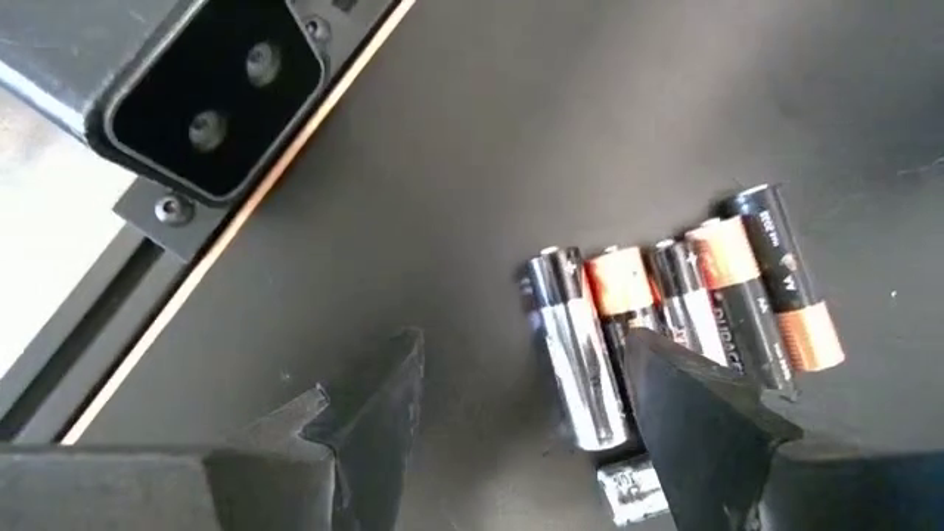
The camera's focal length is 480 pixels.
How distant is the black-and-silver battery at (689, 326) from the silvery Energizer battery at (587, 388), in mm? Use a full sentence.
The real-world distance between the silvery Energizer battery at (587, 388) and the black-and-silver battery at (689, 326) is approximately 29mm.

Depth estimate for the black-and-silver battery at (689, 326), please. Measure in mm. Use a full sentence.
The z-distance from the camera to the black-and-silver battery at (689, 326) is 114mm.

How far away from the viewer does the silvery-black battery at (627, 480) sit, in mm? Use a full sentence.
The depth of the silvery-black battery at (627, 480) is 112mm.

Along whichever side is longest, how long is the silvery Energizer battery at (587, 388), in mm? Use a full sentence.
The maximum extent of the silvery Energizer battery at (587, 388) is roughly 49mm.

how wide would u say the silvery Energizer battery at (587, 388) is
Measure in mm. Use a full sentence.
The estimated width of the silvery Energizer battery at (587, 388) is 13mm.

